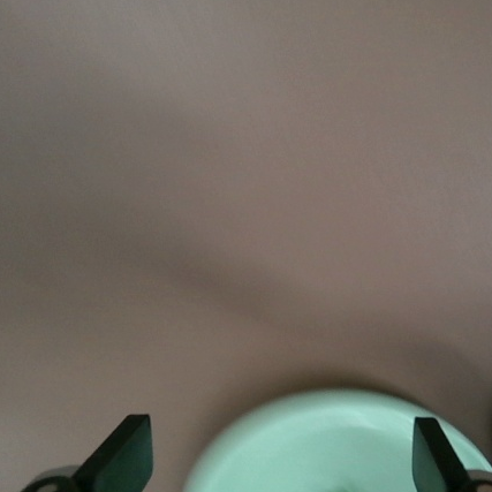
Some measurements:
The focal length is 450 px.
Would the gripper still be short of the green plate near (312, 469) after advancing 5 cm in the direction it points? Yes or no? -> yes
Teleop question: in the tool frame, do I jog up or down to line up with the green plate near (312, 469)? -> down
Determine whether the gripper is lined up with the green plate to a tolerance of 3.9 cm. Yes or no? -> no
